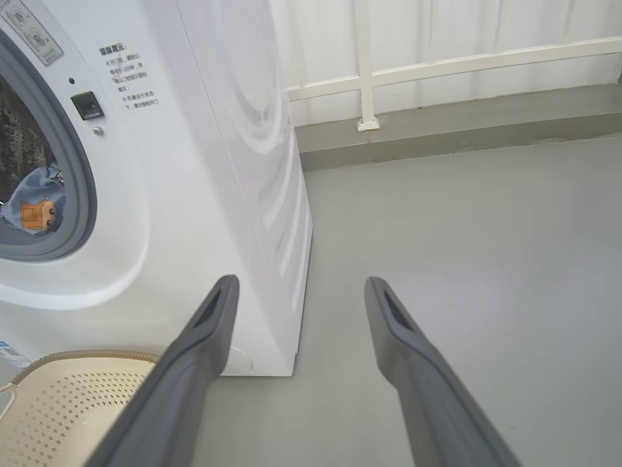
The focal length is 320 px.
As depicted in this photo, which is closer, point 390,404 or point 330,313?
point 390,404

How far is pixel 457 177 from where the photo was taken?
0.846 meters

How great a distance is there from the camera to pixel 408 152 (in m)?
0.958

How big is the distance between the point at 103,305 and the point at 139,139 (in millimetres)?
267

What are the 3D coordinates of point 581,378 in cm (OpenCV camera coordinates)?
(34.6, 18.6, 41.4)

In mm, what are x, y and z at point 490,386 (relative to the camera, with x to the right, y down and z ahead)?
(237, 202, 431)

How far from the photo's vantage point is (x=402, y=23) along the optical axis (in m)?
0.921

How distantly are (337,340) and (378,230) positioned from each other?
0.296m

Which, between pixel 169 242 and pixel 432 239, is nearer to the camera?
pixel 169 242

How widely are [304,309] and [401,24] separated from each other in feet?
2.825

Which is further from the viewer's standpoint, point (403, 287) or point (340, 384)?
point (403, 287)

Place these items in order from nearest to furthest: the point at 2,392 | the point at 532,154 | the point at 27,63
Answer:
the point at 27,63 → the point at 2,392 → the point at 532,154

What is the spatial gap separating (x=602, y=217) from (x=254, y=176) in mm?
680

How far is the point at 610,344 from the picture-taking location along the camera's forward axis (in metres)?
0.439

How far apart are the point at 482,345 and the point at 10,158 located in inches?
30.73

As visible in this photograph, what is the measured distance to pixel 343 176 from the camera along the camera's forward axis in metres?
0.962

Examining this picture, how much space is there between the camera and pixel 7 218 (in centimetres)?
38.2

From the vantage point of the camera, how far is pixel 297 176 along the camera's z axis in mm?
643

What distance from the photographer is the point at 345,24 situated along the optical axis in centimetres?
90.0

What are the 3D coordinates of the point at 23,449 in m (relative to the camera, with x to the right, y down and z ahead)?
(-0.421, 0.318, 0.422)

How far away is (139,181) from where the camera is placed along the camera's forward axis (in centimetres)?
28.5

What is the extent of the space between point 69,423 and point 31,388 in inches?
3.55

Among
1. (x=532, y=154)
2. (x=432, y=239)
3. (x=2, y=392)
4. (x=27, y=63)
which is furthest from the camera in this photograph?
(x=532, y=154)
